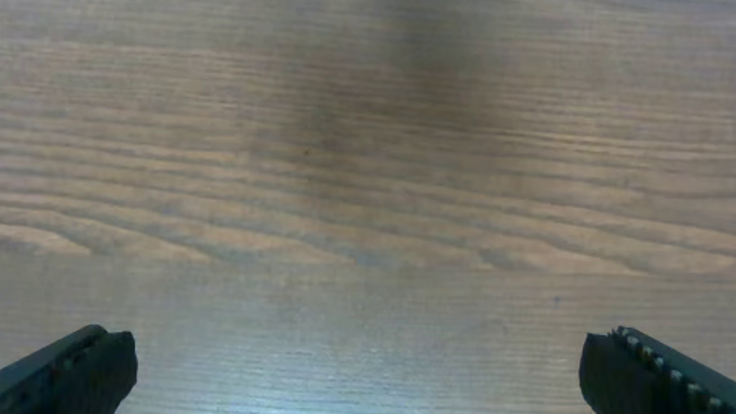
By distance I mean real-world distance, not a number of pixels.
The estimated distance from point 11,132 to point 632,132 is 410 mm.
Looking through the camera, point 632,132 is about 333 mm away.
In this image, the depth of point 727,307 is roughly 314 mm.
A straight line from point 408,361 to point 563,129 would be 182 mm long.
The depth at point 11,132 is 310 mm.
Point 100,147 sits 312 mm from the camera.
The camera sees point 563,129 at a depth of 330 mm.
